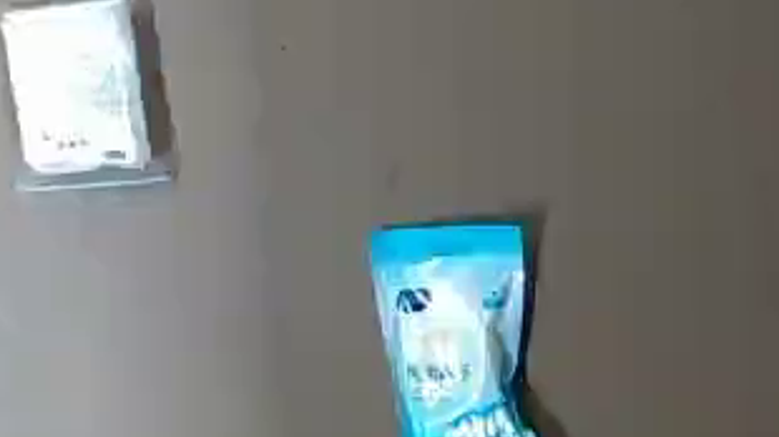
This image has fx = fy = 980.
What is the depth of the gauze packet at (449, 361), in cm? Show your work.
Physical size ≈ 7.8 cm
Edges: (393, 367), (518, 355)
Size in pixels = √((518 − 393)² + (367 − 355)²) = 126 px
Distance = focal length × physical size ÷ size in pixels = 980 × 7.8 ÷ 126 = 60.7 cm
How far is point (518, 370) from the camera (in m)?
0.612
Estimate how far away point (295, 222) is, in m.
0.600
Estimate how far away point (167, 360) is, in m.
0.617
